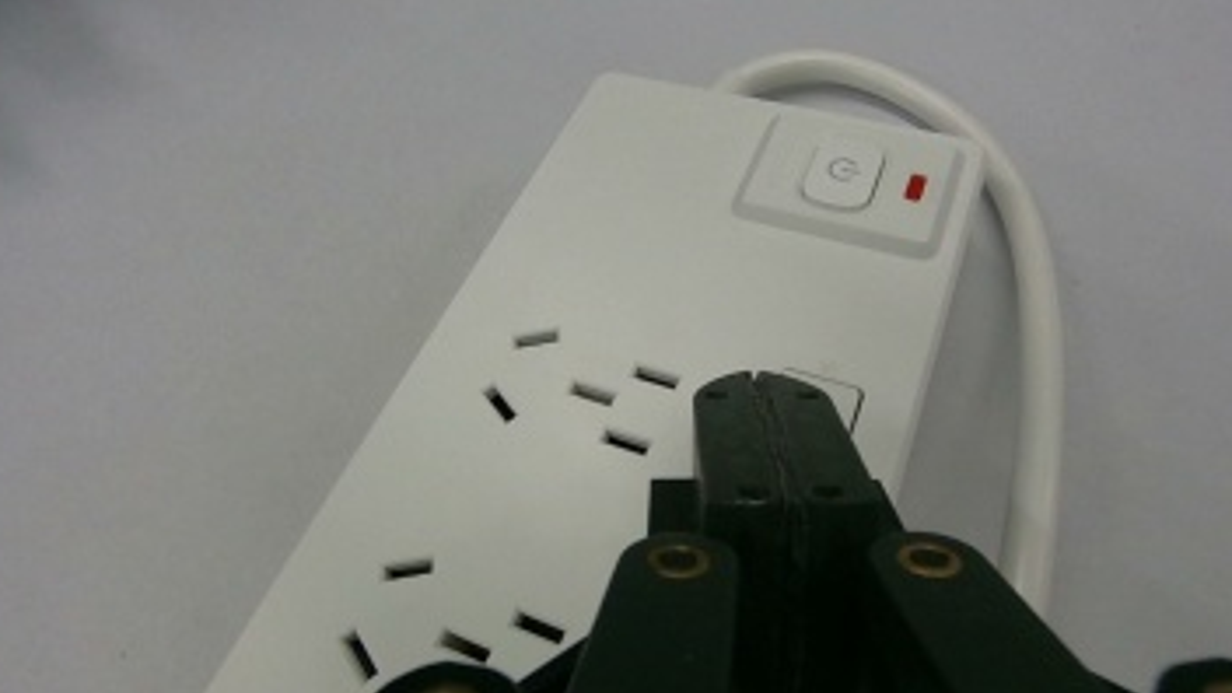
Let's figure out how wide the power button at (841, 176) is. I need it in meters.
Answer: Maybe 0.012 meters.
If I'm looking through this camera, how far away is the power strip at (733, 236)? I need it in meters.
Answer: 0.142 meters.
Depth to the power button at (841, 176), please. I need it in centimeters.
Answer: 14.3 centimeters, roughly.
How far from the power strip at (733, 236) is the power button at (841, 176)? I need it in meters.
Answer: Around 0.024 meters, point to point.
